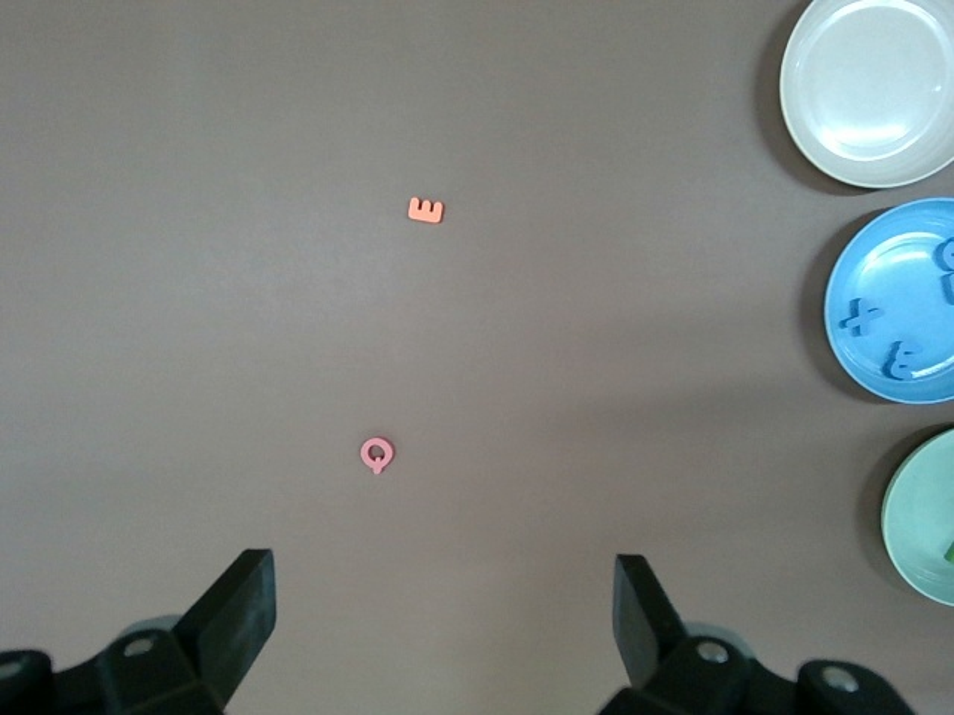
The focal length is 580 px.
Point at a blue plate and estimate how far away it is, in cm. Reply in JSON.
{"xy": [889, 298], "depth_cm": 56.7}
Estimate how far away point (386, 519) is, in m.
0.618
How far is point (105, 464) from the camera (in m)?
0.616
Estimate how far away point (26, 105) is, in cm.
56.7
